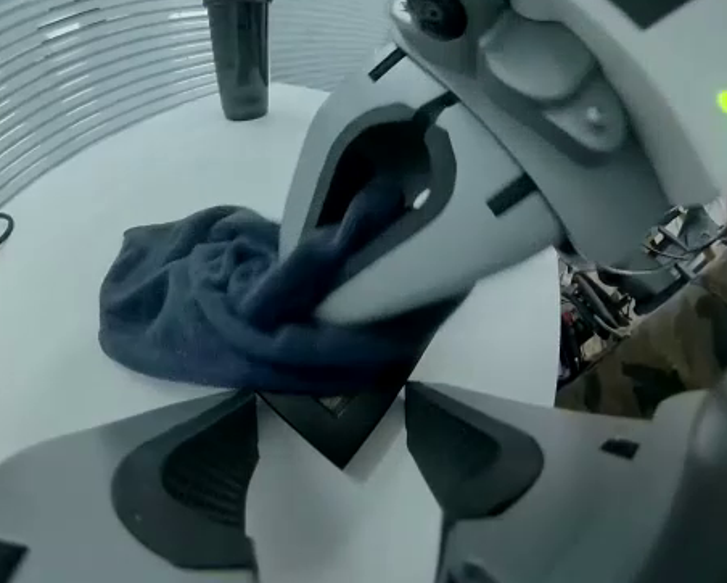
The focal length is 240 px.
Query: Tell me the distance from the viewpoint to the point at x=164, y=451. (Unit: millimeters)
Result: Roughly 29 mm.
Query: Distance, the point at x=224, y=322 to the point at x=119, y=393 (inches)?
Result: Looks like 3 in.
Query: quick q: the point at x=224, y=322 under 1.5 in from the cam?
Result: Nope
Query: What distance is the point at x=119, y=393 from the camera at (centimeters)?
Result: It's roughly 9 cm from the lens.
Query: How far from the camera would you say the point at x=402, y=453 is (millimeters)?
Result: Somewhere near 108 mm.
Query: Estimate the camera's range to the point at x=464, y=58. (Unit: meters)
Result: The point at x=464, y=58 sits about 0.06 m away.
